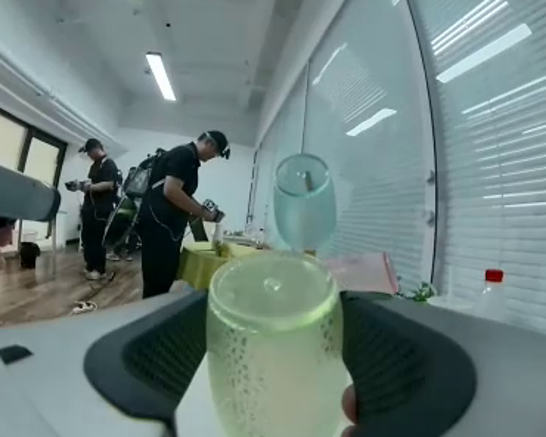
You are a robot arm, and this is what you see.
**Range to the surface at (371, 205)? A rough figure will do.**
78 cm.

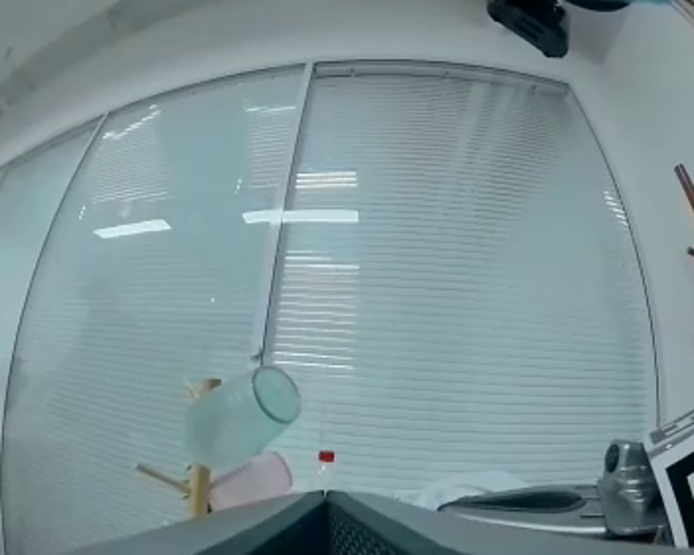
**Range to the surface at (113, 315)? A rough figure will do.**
78 cm.

